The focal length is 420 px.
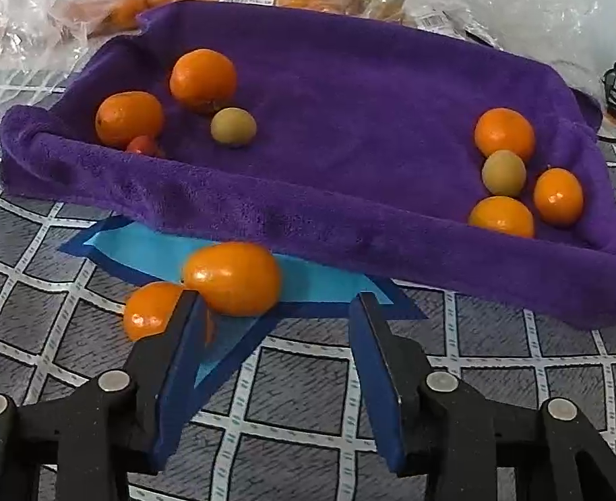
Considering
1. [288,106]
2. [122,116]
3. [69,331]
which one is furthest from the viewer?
[288,106]

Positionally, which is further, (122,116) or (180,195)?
(122,116)

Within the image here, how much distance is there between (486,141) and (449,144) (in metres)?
0.024

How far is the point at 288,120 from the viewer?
25.1 centimetres

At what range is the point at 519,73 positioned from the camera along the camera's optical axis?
0.281 m

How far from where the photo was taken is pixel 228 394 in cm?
15.4

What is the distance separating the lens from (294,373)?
16.1cm

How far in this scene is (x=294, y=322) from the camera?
176 mm

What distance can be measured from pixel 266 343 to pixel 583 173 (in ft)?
0.685

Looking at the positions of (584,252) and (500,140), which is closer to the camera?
(584,252)

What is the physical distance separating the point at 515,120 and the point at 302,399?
201 mm

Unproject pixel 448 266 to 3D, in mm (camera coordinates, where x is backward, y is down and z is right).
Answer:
(-178, 8, 63)

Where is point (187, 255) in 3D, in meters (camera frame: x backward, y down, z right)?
(-0.191, 0.003, -0.057)

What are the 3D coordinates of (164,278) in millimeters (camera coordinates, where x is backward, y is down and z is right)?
(-184, 14, -66)

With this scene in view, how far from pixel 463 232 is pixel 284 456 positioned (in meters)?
0.113

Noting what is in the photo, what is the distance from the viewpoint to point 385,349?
85 mm

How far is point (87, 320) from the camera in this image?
0.164 meters

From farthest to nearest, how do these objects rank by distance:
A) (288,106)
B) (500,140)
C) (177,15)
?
(177,15)
(288,106)
(500,140)

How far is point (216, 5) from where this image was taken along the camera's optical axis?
296mm

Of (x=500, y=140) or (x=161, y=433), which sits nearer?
(x=161, y=433)

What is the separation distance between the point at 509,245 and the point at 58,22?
0.370 m

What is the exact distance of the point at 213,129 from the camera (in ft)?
0.727

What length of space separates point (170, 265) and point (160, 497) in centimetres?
10.6
